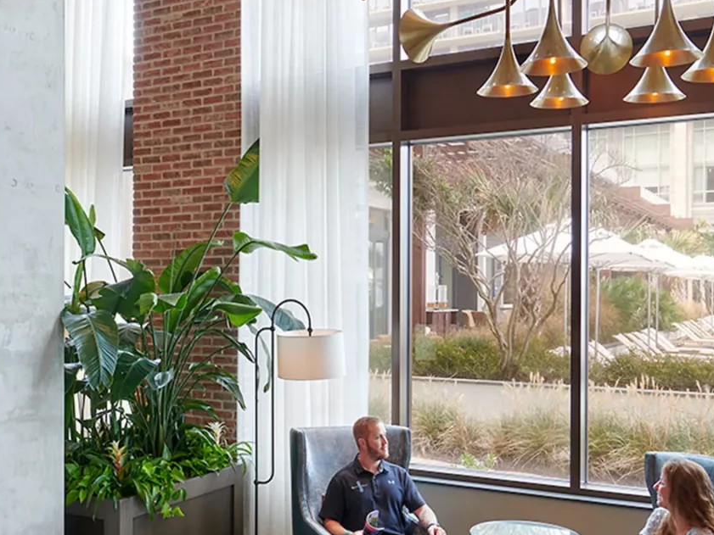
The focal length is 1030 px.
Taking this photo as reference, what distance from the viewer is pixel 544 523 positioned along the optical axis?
5.80m

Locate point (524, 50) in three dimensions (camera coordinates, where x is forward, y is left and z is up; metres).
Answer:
(6.07, -0.83, 1.15)

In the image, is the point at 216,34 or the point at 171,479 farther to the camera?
the point at 216,34

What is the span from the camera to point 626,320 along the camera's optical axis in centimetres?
599

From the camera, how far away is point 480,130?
6.18 metres

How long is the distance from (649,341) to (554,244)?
0.71m

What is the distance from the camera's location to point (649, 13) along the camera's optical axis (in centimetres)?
601

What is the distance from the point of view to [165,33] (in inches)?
268

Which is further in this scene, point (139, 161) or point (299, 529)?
point (139, 161)

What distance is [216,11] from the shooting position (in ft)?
21.9

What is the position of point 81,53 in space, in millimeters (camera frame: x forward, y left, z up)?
(6959, 1884, 1479)

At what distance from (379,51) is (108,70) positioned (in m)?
1.82

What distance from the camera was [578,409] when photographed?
237 inches

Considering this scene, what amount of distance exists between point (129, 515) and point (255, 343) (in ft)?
5.24

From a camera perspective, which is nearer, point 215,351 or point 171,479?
point 171,479

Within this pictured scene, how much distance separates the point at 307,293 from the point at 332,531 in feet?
5.30

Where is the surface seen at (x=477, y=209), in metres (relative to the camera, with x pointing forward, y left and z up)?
(6.30, -0.63, 0.32)

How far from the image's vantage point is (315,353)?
5424mm

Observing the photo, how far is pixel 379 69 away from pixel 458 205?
36.4 inches

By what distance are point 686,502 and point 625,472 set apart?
131 centimetres

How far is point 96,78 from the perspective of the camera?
6.91 meters
